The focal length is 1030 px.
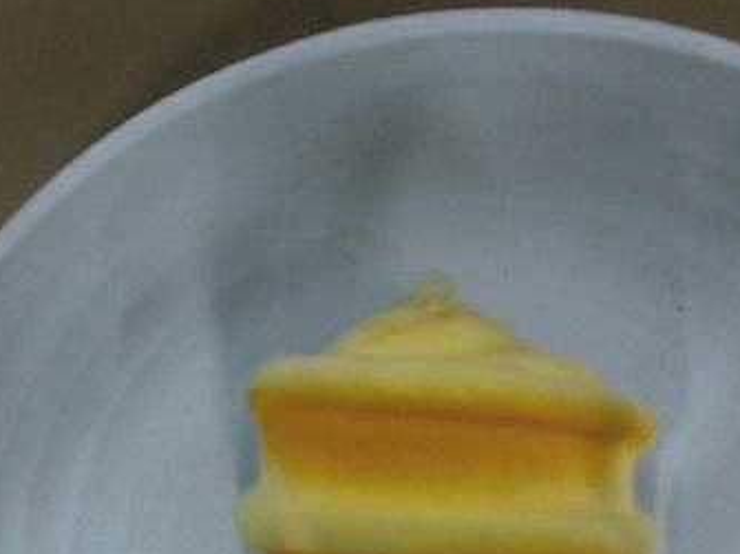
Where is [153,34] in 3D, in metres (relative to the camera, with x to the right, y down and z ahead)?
(-0.035, -0.040, 0.170)

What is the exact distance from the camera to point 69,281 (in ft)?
0.512

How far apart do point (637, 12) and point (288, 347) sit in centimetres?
7.7

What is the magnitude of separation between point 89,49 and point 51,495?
0.076 m

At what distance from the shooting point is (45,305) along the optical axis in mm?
156

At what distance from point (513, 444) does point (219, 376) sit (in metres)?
0.059

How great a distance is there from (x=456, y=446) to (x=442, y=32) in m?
0.056

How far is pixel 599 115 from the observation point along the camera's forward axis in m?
0.158

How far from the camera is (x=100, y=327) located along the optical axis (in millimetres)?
165

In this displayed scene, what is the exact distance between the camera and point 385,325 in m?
0.152

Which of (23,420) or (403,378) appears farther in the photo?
(23,420)

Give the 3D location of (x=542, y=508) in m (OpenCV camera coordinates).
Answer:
(0.023, 0.031, 0.136)

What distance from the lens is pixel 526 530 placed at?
134 millimetres

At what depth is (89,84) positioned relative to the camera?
17.1 cm

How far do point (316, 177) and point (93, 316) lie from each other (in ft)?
0.138

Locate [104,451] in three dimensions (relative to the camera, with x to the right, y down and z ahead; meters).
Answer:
(-0.046, 0.030, 0.174)

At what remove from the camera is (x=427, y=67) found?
14.8 cm

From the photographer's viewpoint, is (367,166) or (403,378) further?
(367,166)

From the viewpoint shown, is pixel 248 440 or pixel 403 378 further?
pixel 248 440

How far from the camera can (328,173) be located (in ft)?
0.532

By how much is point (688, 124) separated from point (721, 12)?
0.069 ft
